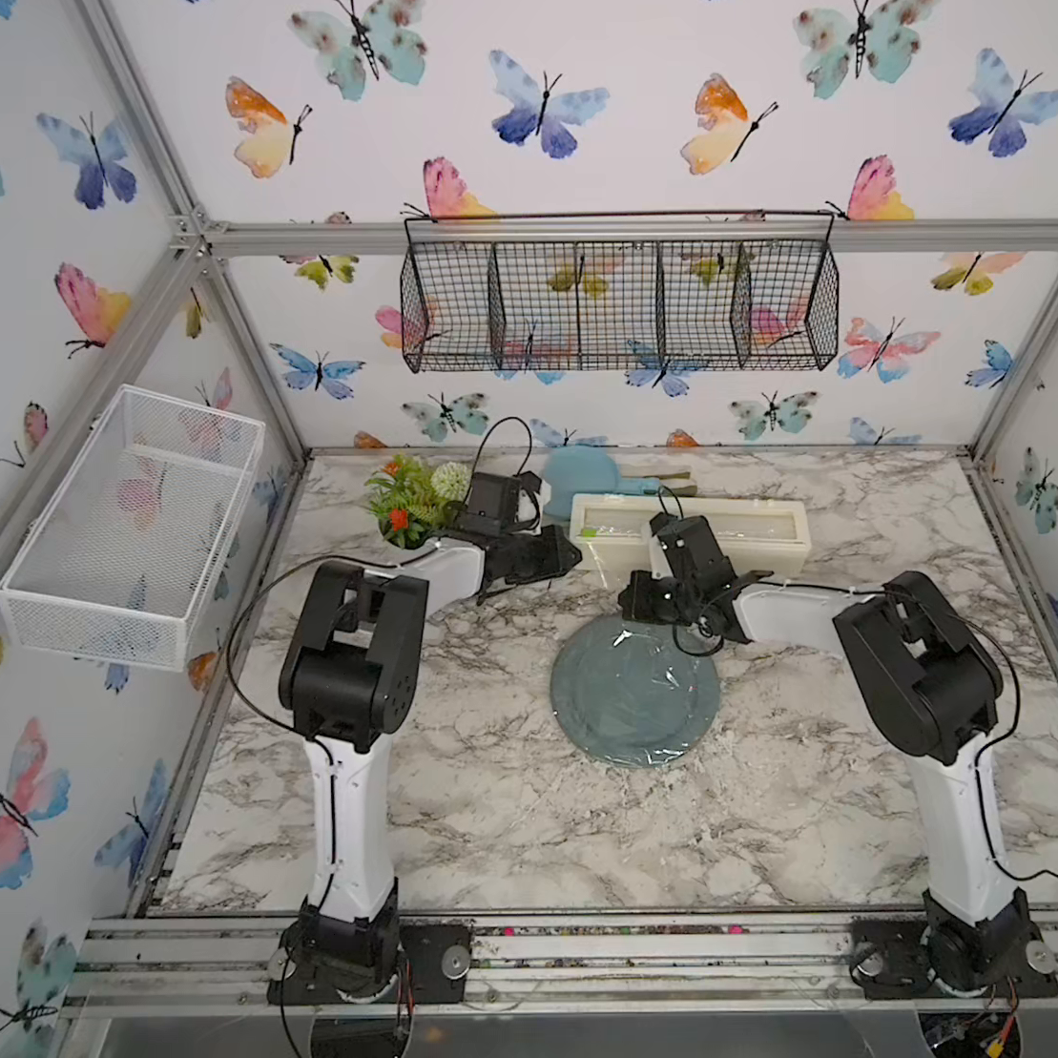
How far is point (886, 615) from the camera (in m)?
0.62
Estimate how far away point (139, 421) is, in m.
0.78
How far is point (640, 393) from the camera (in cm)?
117.7
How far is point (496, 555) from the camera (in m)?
0.81
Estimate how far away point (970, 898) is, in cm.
63.2
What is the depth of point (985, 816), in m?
0.60
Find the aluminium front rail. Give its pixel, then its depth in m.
(105, 962), 0.765 m
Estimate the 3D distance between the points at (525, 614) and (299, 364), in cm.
54.3
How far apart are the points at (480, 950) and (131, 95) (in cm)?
101.4
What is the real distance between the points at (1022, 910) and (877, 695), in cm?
28.1
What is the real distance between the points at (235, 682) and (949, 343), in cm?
106.4
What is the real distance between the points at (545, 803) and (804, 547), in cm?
48.5
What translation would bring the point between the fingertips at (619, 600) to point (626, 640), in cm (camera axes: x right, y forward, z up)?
0.8, -5.3, -4.8
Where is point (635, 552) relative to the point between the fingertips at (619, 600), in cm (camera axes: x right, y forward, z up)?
2.3, -0.9, 6.8
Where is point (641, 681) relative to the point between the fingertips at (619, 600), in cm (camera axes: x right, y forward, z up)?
2.7, -8.8, -9.6
